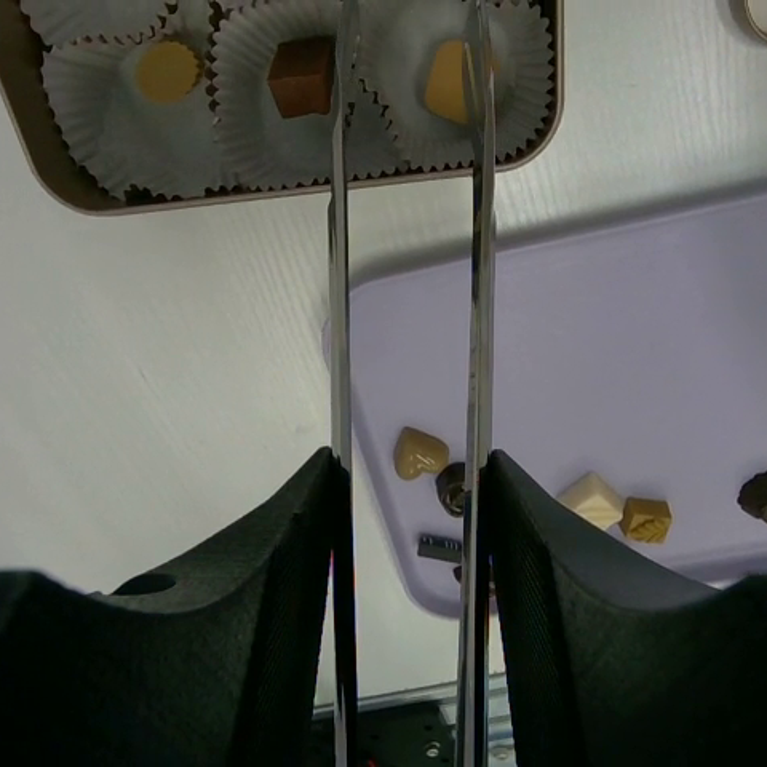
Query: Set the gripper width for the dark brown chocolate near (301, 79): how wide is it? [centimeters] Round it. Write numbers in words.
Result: two centimetres
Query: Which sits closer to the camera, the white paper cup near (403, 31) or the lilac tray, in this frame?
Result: the white paper cup
